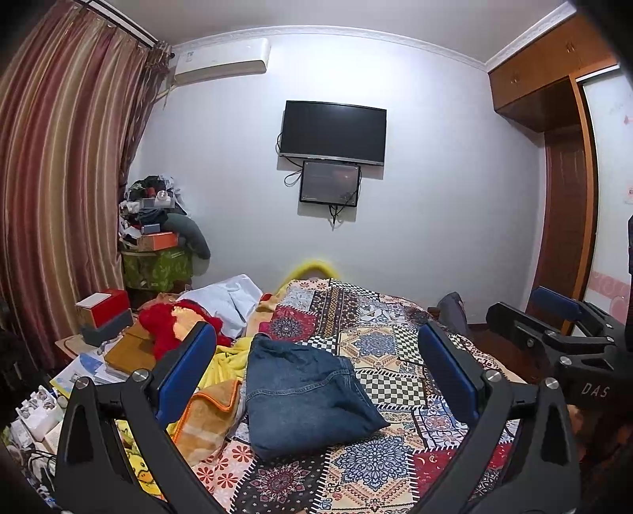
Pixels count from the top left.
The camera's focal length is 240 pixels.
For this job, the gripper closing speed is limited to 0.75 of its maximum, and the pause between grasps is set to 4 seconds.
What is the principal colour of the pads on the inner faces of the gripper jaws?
Blue
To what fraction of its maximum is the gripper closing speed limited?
0.75 of maximum
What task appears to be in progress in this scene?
Handling or folding clothes
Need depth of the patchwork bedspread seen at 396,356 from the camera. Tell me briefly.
Around 0.60 m.
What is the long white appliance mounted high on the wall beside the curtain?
It is a wall-mounted air conditioner.
